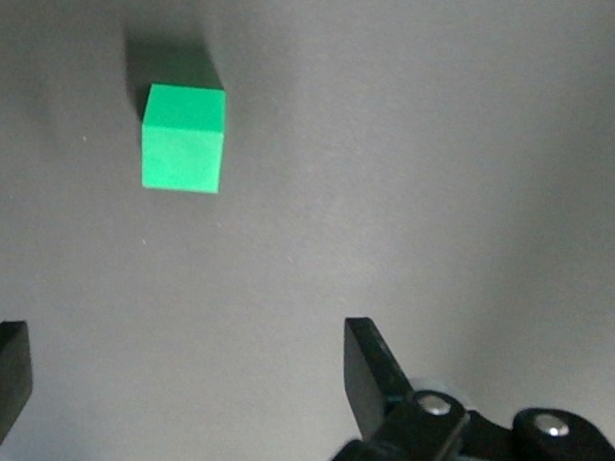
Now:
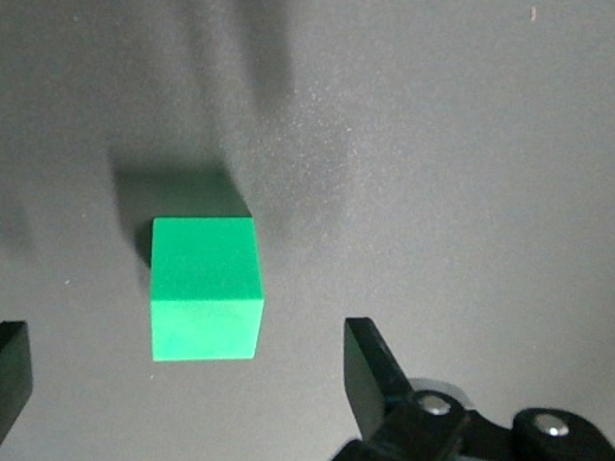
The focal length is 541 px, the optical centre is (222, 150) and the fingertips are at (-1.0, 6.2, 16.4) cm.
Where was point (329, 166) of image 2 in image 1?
[283, 50]
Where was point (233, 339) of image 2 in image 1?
[201, 169]
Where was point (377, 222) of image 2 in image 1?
[320, 104]
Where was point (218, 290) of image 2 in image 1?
[190, 123]
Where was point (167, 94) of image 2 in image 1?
out of view
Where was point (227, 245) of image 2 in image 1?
[202, 102]
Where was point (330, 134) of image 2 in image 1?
[283, 23]
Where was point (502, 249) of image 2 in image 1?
[423, 136]
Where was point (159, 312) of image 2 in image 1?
[147, 138]
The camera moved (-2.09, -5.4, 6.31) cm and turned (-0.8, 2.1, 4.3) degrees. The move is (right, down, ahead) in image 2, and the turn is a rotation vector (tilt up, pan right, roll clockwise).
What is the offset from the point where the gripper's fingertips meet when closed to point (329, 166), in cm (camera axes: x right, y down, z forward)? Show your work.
Match in image 1: (283, 50)
Lens distortion: small
Corrected for the turn = (283, 50) rotated by (0.8, -2.1, -4.3) degrees = (255, 39)
Shift in y = 39 - 166 = -127 px
Pixels from centre = 39 - 150 = -111 px
Depth = (focal length * move down - pixels from centre * move ahead) / shift = (541 * (-5.4) - (-111) * 6.31) / (-127) = (-2921.4 - (-700.41)) / (-127) = -2220.99 / (-127) = 17.5 cm
Right of the camera = (x - centre x) * depth / focal length = (329 - 222) * 17.5 / 541 = 3.5 cm
Down from the camera = (y - centre y) * depth / focal length = (166 - 150) * 17.5 / 541 = 0.5 cm
From the fingertips = (right, down, depth) - fingertips = (3.5, 0.5, 17.5) - (-1.0, 6.2, 16.4) = (4.5, -5.7, 1.1) cm
Between the fingers? no
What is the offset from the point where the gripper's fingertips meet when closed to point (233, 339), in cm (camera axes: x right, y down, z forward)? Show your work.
Match in image 1: (201, 169)
Lens distortion: small
Corrected for the turn = (201, 169) rotated by (0.8, -2.1, -4.3) degrees = (182, 164)
Shift in y = 164 - 339 = -175 px
Pixels from centre = 164 - 150 = 14 px
Depth = (focal length * move down - pixels from centre * move ahead) / shift = (541 * (-5.4) - 14 * 6.31) / (-175) = (-2921.4 - 88.34) / (-175) = -3009.74 / (-175) = 17.2 cm
Right of the camera = (x - centre x) * depth / focal length = (233 - 222) * 17.2 / 541 = 0.3 cm
Down from the camera = (y - centre y) * depth / focal length = (339 - 150) * 17.2 / 541 = 6.0 cm
From the fingertips = (right, down, depth) - fingertips = (0.3, 6.0, 17.2) - (-1.0, 6.2, 16.4) = (1.3, -0.2, 0.8) cm
Between the fingers? maybe
